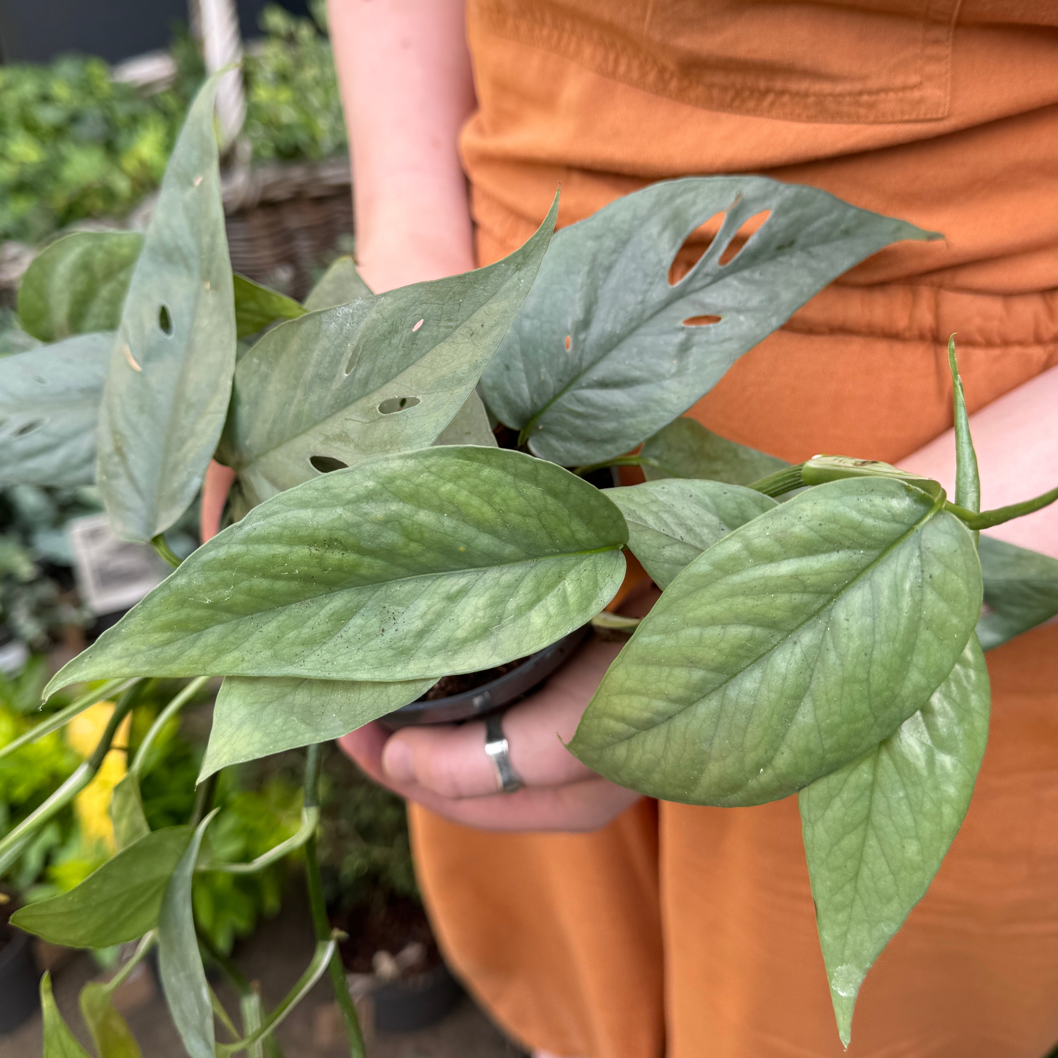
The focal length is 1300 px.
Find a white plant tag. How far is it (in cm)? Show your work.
Position in the image: (111, 566)
Endpoints: (68, 524), (143, 596)
Size in pixels = sqrt((143 - 68)^2 + (596 - 524)^2) = 104 px
Physical size: about 5.5 cm
Distance = focal length * physical size / size in pixels = 1300 * 5.5 / 104 = 68.8 cm
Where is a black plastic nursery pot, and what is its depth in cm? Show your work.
Position in the image: (489, 688)
Endpoints: (392, 730), (591, 629)
Size in pixels = sqrt((591 - 392)^2 + (730 - 629)^2) = 223 px
Physical size: about 5.7 cm
Distance = focal length * physical size / size in pixels = 1300 * 5.7 / 223 = 33.2 cm
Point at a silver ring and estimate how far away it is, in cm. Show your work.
Position in the image: (500, 754)
Endpoints: (491, 715), (510, 792)
Size in pixels = sqrt((510 - 491)^2 + (792 - 715)^2) = 79 px
Physical size: about 2.1 cm
Distance = focal length * physical size / size in pixels = 1300 * 2.1 / 79 = 34.6 cm
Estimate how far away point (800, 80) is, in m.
0.33
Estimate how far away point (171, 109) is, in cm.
85.6
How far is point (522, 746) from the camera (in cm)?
34.4
